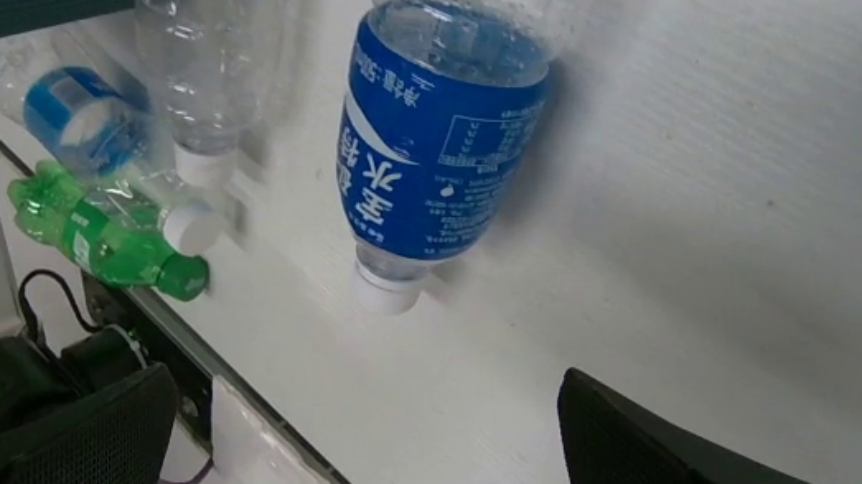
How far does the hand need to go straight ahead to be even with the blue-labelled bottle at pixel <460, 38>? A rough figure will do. Around 10 centimetres.
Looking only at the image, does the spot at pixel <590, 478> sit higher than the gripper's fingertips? No.
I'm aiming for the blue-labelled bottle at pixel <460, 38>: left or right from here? Right.
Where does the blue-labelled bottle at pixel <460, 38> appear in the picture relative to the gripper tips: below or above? Above.
